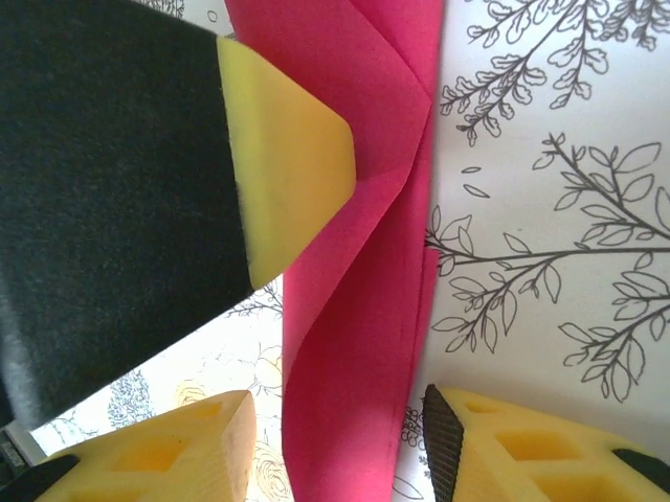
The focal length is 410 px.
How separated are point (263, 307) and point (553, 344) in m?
0.083

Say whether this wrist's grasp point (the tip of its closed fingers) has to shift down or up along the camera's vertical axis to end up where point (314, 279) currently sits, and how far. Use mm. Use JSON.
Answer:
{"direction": "up", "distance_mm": 28}

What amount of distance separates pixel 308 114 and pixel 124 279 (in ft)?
0.131

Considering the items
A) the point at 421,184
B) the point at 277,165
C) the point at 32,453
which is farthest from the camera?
the point at 32,453

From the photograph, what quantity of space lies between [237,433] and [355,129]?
0.068 meters

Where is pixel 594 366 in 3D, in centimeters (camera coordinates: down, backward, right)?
(2.1, -7.4, 4.7)

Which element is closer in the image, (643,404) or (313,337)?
(643,404)

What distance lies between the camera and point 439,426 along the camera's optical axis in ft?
0.269

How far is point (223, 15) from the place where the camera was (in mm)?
127

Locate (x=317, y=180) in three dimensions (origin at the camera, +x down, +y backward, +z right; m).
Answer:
(-0.013, -0.075, -0.004)

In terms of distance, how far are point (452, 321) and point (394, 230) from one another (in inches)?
0.94

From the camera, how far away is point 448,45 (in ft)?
0.276

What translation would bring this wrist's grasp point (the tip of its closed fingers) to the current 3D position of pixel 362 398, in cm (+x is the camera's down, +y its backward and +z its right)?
(0.1, -0.9, 0.5)

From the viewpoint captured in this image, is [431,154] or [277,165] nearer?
[277,165]

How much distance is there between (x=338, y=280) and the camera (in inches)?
3.95

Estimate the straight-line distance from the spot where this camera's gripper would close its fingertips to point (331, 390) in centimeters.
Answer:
1.3

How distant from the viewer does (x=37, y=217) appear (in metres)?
0.048

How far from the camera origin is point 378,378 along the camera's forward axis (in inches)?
3.90

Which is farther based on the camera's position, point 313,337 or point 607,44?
point 313,337

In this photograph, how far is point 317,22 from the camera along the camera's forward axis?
0.095 meters

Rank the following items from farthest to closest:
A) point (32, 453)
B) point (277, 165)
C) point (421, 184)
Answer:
point (32, 453) → point (421, 184) → point (277, 165)

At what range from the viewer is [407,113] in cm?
8.7

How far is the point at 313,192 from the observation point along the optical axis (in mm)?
73

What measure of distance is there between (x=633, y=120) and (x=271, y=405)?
11.9 centimetres

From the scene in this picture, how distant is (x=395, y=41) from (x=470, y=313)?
61mm

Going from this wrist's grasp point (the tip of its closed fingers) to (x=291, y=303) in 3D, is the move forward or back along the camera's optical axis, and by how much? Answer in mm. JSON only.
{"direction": "forward", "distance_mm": 18}

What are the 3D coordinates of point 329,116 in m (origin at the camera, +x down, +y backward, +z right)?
(-0.026, -0.078, -0.002)
